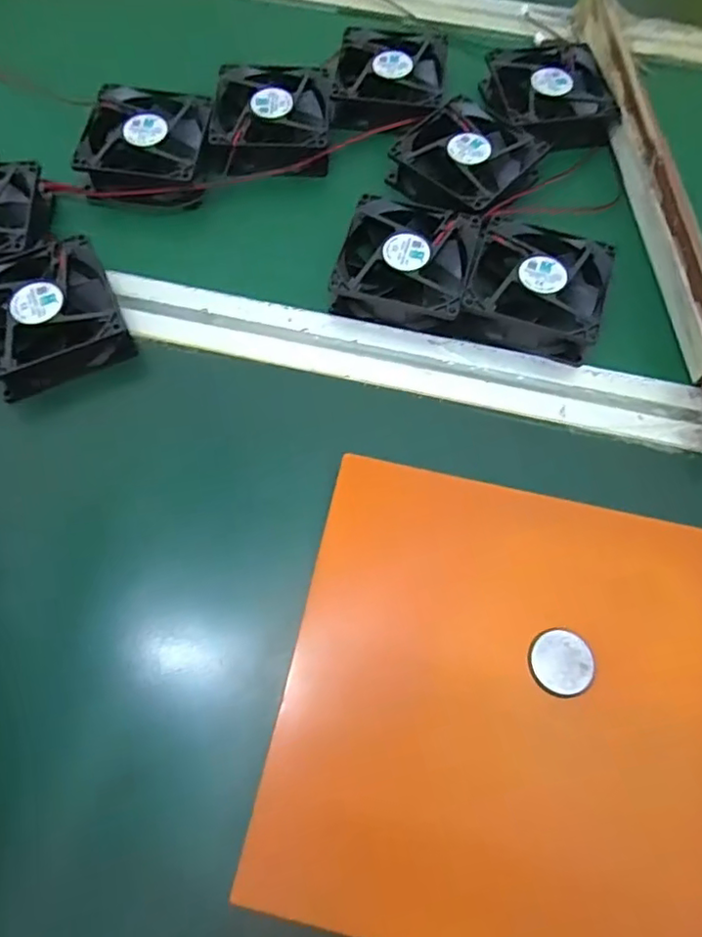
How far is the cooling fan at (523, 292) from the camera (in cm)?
37.0
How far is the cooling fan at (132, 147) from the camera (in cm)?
41.3
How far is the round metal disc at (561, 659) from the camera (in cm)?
27.3
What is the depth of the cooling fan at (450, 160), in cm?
41.0
